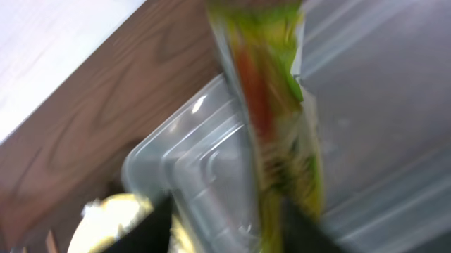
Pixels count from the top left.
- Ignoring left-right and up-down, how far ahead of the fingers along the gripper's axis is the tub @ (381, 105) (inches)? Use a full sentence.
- The axial distance from the jaws to the tub @ (381, 105) is 4.8 inches.
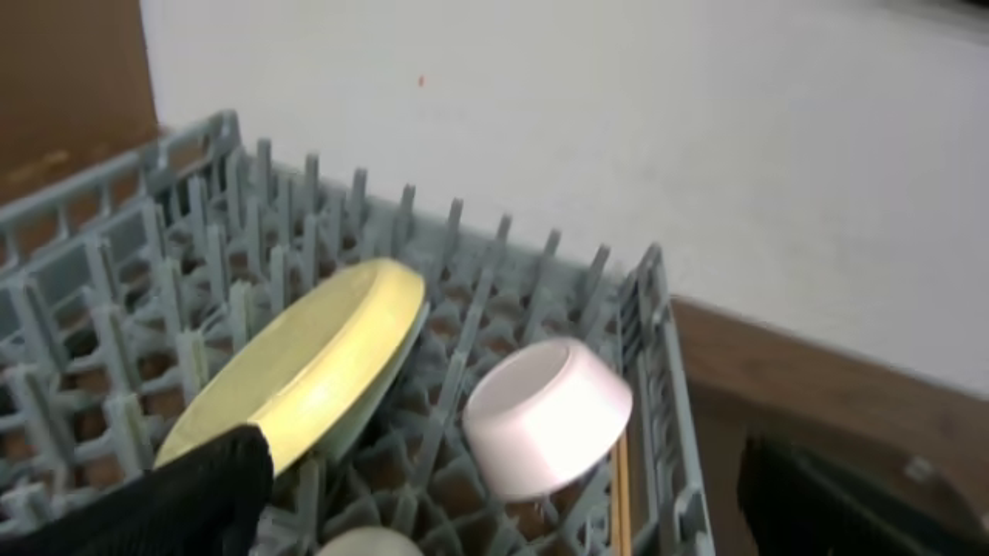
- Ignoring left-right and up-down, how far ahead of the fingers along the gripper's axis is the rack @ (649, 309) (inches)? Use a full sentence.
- The axial distance from the jaws to the rack @ (649, 309) is 13.4 inches.
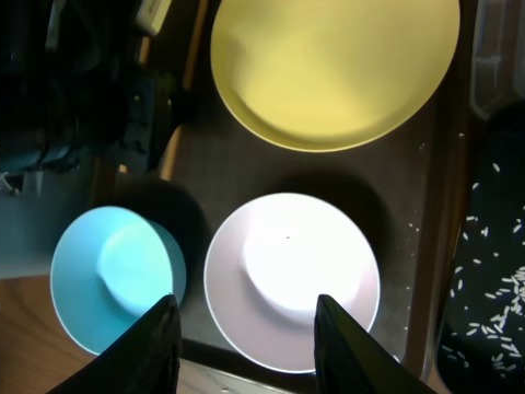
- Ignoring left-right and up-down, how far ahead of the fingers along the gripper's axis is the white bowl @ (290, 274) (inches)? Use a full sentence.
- The axial distance from the jaws to the white bowl @ (290, 274) is 6.3 inches.
